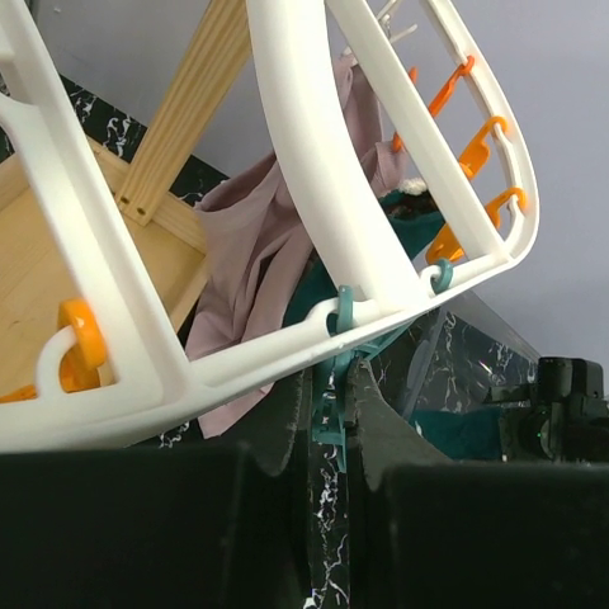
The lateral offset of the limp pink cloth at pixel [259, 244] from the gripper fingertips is 0.078 meters left.
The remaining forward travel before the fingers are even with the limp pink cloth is 0.279 meters.
